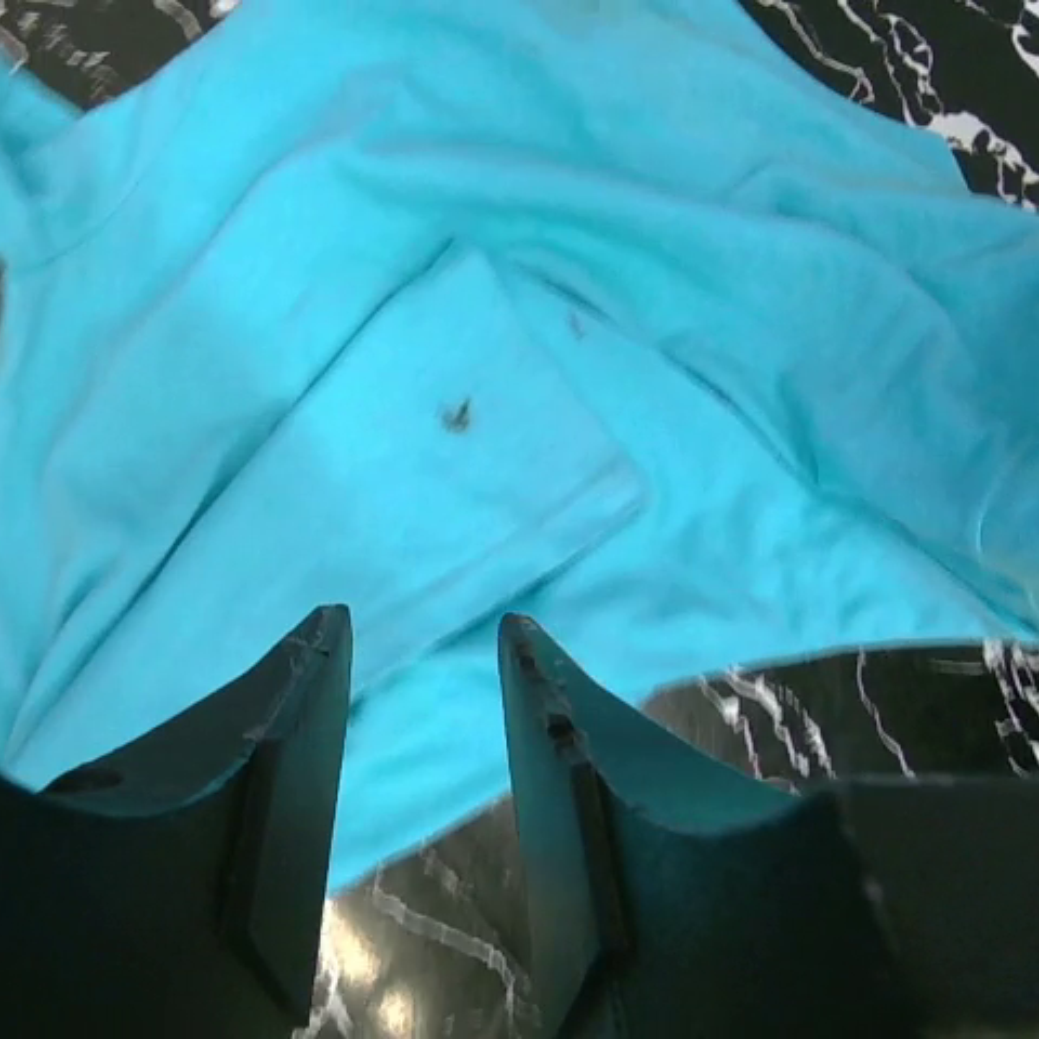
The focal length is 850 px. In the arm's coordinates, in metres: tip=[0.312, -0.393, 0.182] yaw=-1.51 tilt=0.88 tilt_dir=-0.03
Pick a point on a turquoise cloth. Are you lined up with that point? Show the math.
Turquoise cloth: at (440, 314)
Going straight down, the gripper lands at: (378, 585)
Offset right in the picture ≈ 0.021 m
Offset up in the picture ≈ 0.098 m
Picture right, in the arm's axes = (cos(yaw), sin(yaw)) = (cos(-1.51), sin(-1.51)) = (0.061, -0.998)
Picture up, in the arm's axes = (-sin(yaw), cos(yaw)) = (0.998, 0.061)
Move = offset right · picture right + offset up · picture up = 0.021 · (0.061, -0.998) + 0.098 · (0.998, 0.061) = (0.099, -0.015) m
New position = tip + move = (0.312, -0.393) + (0.099, -0.015) = (0.411, -0.408) m
Distance to move = √(0.099² + (-0.015)²) = 0.100 m
Lined up (within 0.02 m)? 0.100 ≥ 0.02, so no
